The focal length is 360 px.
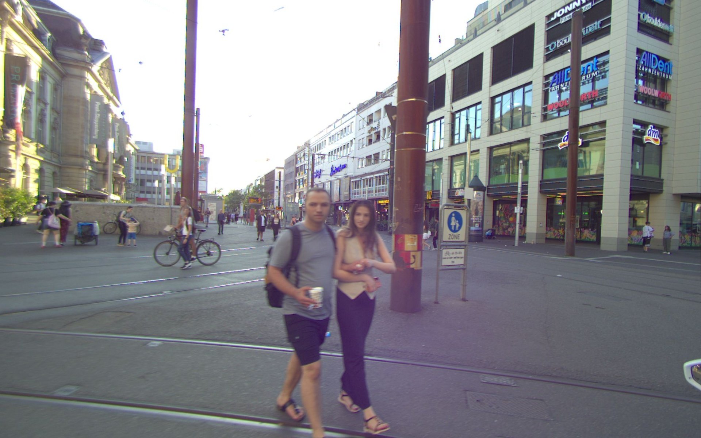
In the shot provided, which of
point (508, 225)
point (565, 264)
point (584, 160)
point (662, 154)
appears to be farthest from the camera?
point (584, 160)

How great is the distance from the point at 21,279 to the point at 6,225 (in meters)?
13.9

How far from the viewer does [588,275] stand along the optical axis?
36.6 feet

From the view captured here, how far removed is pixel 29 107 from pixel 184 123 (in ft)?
105

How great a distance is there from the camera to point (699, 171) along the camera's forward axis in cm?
2359

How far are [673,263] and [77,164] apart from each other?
2215 inches

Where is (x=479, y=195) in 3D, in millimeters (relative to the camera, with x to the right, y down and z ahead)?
(10262, -2022, 29251)

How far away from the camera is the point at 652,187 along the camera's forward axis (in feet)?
78.7

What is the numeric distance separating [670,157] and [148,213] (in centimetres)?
3388

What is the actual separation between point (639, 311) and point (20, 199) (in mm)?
28047

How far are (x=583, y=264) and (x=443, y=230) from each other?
10852mm

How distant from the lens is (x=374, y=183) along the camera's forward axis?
53.0 metres

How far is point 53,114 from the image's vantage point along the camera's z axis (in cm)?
4140

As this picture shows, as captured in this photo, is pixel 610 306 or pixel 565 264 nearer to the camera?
pixel 610 306

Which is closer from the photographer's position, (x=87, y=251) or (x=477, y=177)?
(x=87, y=251)

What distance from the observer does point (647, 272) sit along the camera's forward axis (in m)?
12.5

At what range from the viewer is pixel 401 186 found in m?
5.70

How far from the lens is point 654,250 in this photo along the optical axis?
21.8m

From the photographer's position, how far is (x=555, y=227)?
31611mm

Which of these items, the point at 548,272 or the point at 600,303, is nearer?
the point at 600,303

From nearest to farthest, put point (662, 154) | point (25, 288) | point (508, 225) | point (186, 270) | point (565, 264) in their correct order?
point (25, 288), point (186, 270), point (565, 264), point (662, 154), point (508, 225)

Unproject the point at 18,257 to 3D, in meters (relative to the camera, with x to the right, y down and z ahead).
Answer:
(-9.09, 0.93, 9.75)

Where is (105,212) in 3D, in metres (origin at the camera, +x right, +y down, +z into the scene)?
(-13.73, -0.50, 19.90)
